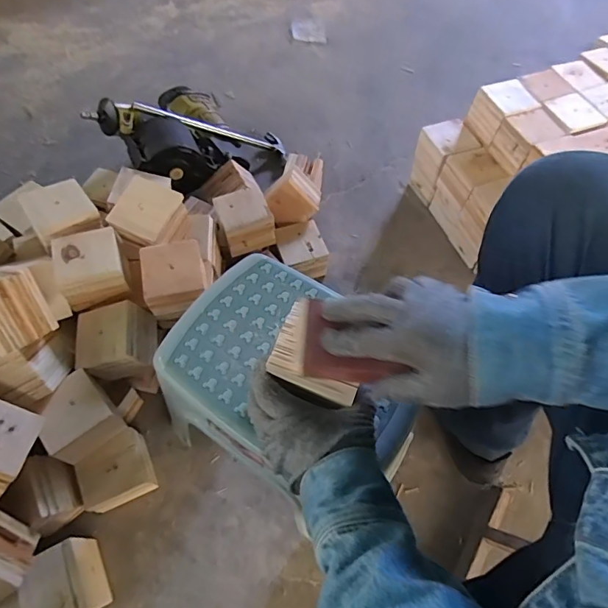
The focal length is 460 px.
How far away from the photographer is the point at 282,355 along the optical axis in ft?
1.504

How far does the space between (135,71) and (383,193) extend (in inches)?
32.82

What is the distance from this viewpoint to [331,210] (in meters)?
1.092

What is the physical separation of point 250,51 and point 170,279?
98.6cm

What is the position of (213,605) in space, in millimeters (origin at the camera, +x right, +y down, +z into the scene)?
(-138, 459, 697)

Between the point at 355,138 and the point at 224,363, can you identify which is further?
the point at 355,138

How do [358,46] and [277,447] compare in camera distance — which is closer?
[277,447]

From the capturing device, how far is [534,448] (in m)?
0.807

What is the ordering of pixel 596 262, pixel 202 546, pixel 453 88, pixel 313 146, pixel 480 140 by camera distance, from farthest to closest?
pixel 453 88
pixel 313 146
pixel 480 140
pixel 202 546
pixel 596 262

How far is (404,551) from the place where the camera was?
349 millimetres

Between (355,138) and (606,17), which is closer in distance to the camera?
(355,138)

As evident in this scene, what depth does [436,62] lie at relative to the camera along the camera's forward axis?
1426 mm

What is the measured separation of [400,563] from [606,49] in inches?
46.48

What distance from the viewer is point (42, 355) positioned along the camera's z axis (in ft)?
2.193

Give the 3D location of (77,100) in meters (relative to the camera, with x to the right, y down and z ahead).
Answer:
(-0.613, -0.552, 1.244)

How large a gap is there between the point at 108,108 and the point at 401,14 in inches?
44.05

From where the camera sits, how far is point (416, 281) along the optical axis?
1.403ft

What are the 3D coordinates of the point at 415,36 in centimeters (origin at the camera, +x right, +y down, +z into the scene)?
(35.9, -86.2, 146.9)

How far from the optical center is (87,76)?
4.284 feet

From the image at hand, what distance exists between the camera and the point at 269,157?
115.5 cm

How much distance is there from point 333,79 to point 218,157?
1.823 ft

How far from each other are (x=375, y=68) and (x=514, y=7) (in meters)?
0.608

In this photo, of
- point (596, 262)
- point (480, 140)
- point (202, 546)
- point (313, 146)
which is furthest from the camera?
point (313, 146)
